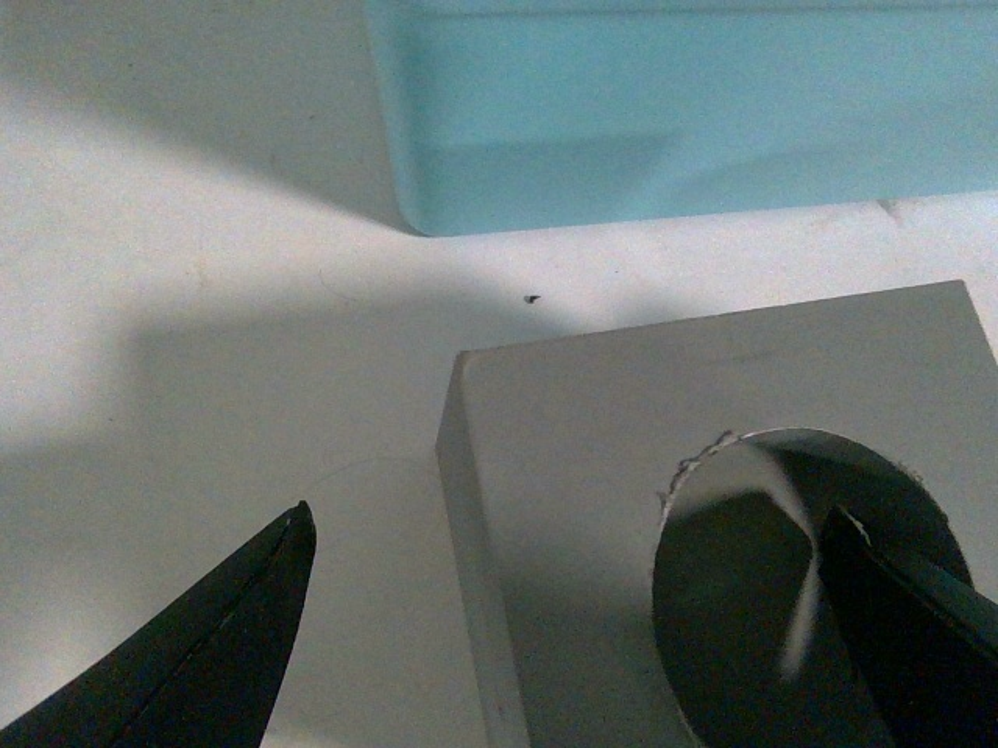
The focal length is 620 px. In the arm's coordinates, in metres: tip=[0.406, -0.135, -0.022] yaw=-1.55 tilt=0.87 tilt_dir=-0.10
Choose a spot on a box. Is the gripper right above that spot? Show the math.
Box: at (566, 440)
Where the gripper would land: (553, 514)
Error right in the picture ~ -0.003 m
Error up in the picture ~ 0.007 m
Picture right, in the arm's axes = (cos(yaw), sin(yaw)) = (cos(-1.55), sin(-1.55)) = (0.021, -1.000)
Picture up, in the arm's axes = (-sin(yaw), cos(yaw)) = (1.000, 0.021)
Move = error right * picture right + error up * picture up = -0.003 * (0.021, -1.000) + 0.007 * (1.000, 0.021) = (0.007, 0.003) m
Goal = tip + move = (0.406, -0.135) + (0.007, 0.003) = (0.413, -0.132) m
Distance to move = sqrt(0.007**2 + 0.003**2) = 0.008 m
Lined up (within 0.02 m)? 0.008 < 0.02, so yes
